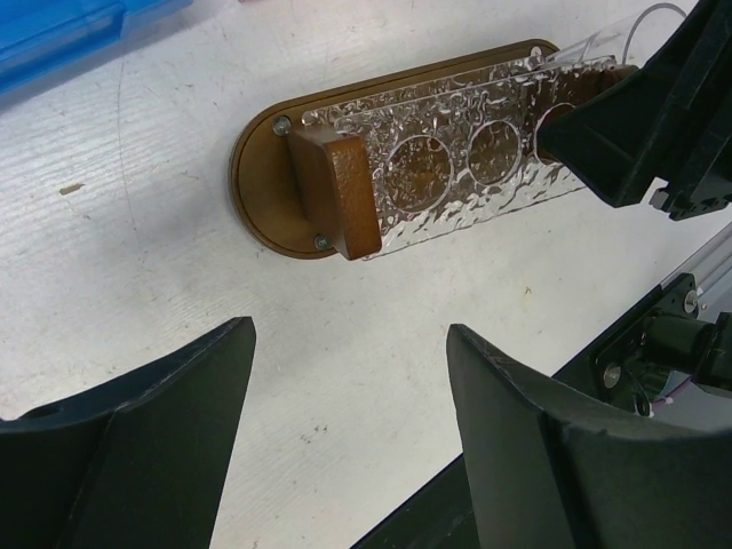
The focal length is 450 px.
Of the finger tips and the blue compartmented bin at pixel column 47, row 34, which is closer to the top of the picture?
the blue compartmented bin at pixel column 47, row 34
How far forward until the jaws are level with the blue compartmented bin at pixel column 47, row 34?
0.120 m
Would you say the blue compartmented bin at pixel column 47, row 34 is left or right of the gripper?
left
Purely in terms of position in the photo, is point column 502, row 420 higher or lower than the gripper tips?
lower
